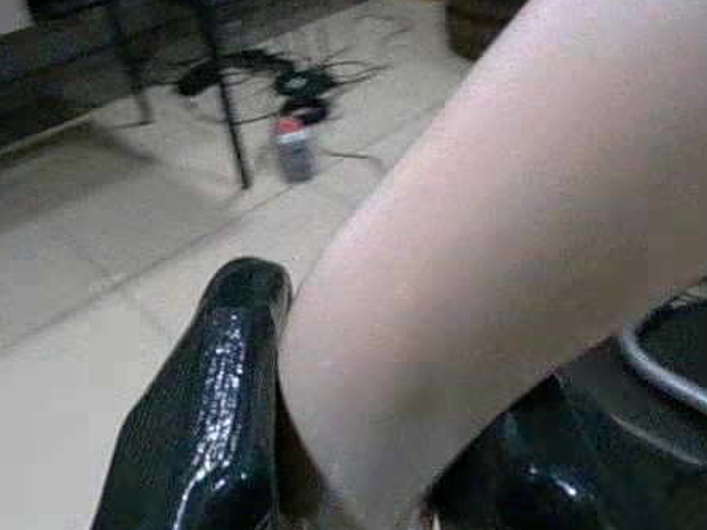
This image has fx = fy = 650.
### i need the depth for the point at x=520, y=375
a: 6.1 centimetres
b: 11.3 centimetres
a

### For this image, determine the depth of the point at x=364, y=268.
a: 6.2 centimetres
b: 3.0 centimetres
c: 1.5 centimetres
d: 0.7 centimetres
a

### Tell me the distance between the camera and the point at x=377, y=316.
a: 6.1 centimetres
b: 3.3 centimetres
a

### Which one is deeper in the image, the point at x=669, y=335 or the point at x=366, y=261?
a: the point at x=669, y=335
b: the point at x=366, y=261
a

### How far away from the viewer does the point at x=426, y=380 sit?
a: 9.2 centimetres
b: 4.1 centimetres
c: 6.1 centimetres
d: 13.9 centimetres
c

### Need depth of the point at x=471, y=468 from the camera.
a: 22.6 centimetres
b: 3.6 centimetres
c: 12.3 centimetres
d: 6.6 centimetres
d

